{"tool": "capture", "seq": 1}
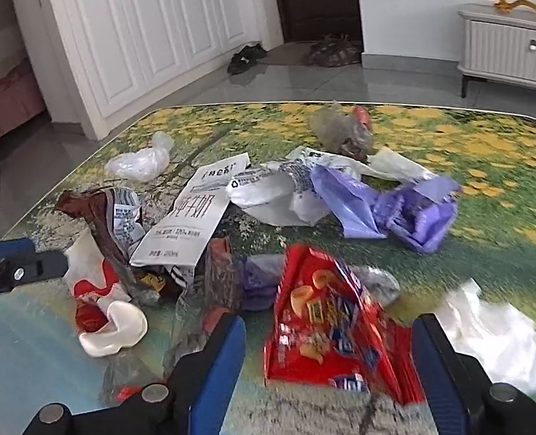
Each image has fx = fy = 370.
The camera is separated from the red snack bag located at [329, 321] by 6.2 inches.
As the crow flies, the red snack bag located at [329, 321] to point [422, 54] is 76.6 inches.
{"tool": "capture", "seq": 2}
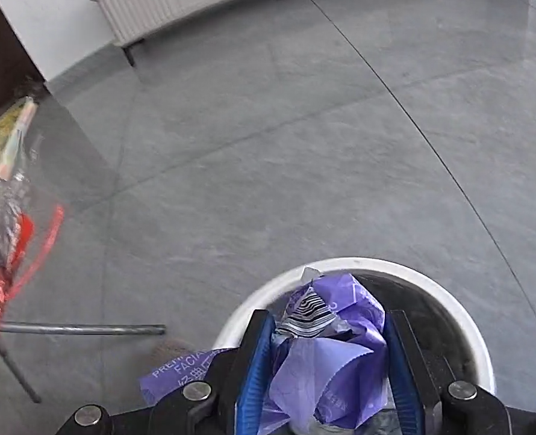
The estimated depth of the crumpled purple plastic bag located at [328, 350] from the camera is 3.8 inches.
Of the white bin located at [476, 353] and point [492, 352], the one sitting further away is point [492, 352].
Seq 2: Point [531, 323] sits 18.1 inches from the camera.
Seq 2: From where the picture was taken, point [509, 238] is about 21.9 inches away.
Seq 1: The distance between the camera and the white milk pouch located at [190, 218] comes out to 10.0 inches.
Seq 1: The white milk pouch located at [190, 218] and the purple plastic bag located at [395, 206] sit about 5.4 inches from each other.
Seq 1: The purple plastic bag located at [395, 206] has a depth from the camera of 8.7 inches.
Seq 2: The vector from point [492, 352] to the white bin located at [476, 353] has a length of 11.3 inches.
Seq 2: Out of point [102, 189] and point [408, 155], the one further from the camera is point [102, 189].
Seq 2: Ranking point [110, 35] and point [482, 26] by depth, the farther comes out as point [110, 35].
